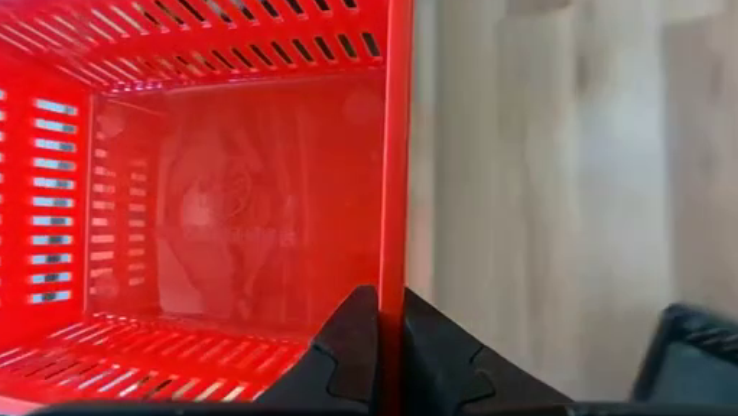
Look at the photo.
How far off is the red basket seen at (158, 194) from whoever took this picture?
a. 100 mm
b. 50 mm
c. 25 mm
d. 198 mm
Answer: d.
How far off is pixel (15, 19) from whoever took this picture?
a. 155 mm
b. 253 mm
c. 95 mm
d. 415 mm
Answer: a.
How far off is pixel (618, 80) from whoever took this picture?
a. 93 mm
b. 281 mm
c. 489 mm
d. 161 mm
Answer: b.
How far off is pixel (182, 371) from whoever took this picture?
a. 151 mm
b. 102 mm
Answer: a.
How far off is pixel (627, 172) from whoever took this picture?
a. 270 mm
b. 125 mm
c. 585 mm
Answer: a.
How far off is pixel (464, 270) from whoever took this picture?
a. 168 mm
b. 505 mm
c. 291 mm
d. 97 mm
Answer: c.
